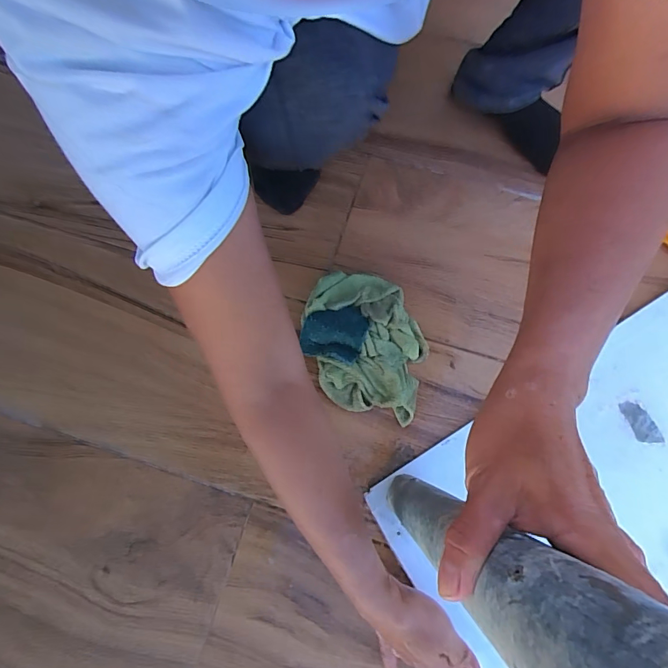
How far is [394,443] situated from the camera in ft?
1.551

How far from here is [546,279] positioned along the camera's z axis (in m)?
0.235

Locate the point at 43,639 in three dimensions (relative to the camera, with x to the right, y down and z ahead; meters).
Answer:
(-0.300, 0.315, 0.424)

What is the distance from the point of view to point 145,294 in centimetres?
51.6

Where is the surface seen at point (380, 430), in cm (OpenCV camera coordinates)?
(5.4, 11.2, 47.7)

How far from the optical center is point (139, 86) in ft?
0.599

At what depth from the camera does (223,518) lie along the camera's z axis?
45.2cm

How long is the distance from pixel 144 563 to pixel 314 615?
0.189m

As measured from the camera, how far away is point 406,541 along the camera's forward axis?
0.437 meters

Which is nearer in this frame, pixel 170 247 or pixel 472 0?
pixel 170 247

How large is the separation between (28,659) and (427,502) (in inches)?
17.62

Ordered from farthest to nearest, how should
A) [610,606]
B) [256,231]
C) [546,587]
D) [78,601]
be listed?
[78,601] → [256,231] → [546,587] → [610,606]

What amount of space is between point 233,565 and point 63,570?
0.578ft

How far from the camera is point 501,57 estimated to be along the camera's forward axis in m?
0.501

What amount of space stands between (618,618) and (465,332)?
42.0 centimetres

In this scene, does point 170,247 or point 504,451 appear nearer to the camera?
point 504,451

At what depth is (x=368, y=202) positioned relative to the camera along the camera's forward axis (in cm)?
55.9

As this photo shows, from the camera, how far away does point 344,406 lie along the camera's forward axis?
475mm

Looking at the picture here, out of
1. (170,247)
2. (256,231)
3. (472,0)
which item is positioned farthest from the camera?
(472,0)

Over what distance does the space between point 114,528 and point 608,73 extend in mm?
578

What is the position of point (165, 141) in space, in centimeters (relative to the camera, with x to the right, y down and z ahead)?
(-8.1, -9.3, 19.9)

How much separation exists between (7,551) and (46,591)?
0.062 metres

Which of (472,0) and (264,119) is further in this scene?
(472,0)
